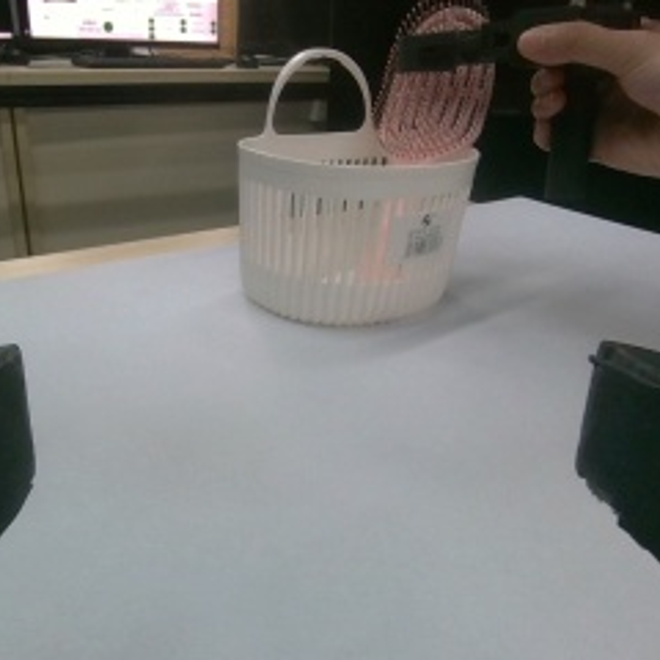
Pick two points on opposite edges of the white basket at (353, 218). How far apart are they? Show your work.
True size ~ 14.0 cm
Edges: (240, 166), (461, 221)
Apparent size = sqrt((461 - 240)**2 + (221 - 166)**2) = 228 px
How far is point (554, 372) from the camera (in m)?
0.331
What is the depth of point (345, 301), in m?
0.359
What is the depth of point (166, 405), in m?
0.288
